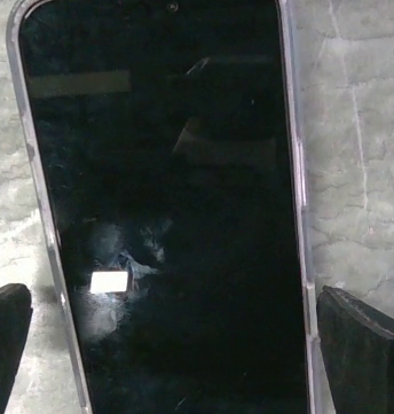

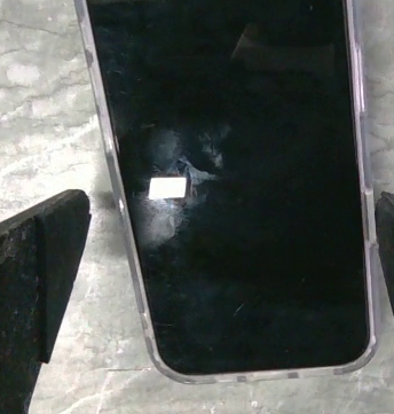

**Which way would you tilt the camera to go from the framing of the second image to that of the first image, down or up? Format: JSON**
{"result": "up"}

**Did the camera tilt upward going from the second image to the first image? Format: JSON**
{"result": "yes"}

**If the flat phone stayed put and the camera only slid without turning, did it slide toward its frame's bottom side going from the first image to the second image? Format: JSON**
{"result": "yes"}

